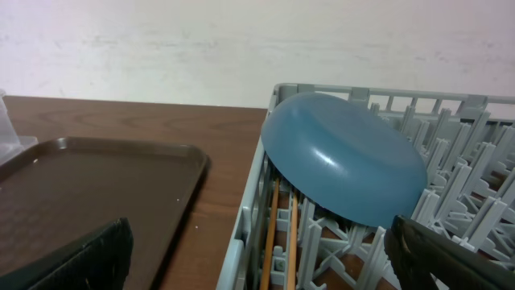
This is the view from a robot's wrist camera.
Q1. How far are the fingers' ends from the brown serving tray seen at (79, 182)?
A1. 37.9 cm

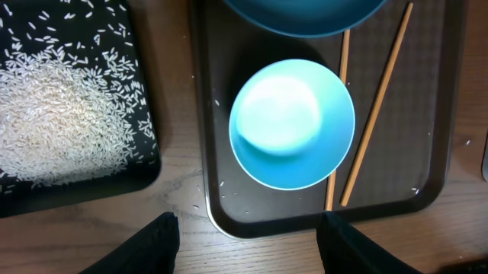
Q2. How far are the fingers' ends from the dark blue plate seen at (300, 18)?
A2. 21.5 cm

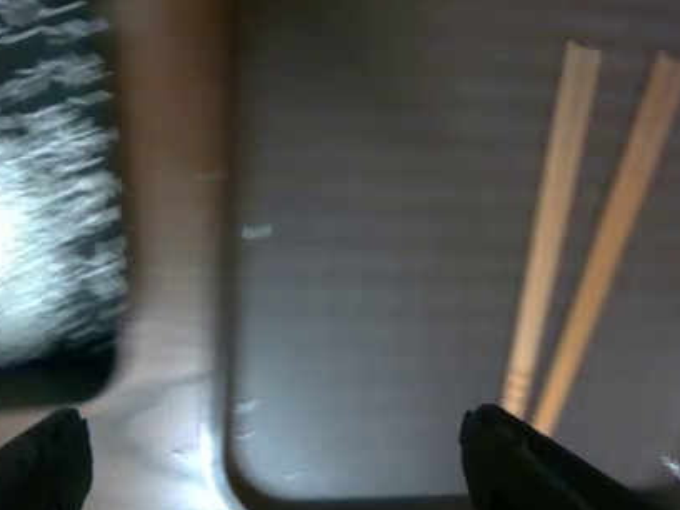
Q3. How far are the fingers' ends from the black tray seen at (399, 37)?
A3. 22.1 cm

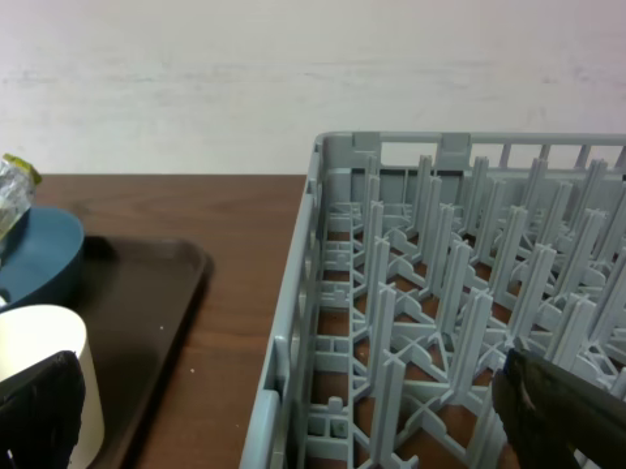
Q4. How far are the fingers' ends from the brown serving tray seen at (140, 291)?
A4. 32.4 cm

